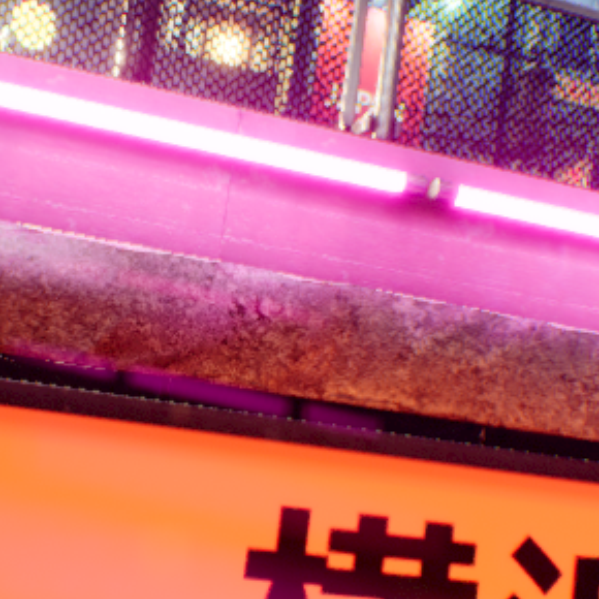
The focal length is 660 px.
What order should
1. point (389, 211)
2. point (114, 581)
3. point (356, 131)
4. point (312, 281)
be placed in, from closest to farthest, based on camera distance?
point (114, 581) → point (312, 281) → point (389, 211) → point (356, 131)

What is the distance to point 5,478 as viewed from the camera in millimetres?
1849

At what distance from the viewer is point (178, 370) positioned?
203 centimetres

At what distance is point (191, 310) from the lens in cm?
206

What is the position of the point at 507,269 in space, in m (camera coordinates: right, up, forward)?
(0.89, 0.12, 3.15)

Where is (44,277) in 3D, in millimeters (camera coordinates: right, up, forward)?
(-775, 65, 1906)

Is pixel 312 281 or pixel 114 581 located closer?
pixel 114 581

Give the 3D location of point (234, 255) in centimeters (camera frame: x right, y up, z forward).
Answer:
(-28, 18, 269)

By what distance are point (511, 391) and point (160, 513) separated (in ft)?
4.24

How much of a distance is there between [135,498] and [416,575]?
1010mm

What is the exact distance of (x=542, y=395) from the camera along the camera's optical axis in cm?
250

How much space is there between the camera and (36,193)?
2421 millimetres

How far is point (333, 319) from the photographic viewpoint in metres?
2.24

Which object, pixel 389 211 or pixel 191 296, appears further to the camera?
pixel 389 211

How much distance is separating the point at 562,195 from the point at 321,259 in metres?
1.23

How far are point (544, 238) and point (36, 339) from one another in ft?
7.69

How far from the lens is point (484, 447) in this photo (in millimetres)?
2461

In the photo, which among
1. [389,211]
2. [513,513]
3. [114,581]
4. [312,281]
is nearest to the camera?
[114,581]

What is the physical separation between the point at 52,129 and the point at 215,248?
0.79m

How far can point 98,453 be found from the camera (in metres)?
1.96

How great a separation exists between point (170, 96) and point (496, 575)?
2173mm

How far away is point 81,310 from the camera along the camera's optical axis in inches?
76.2
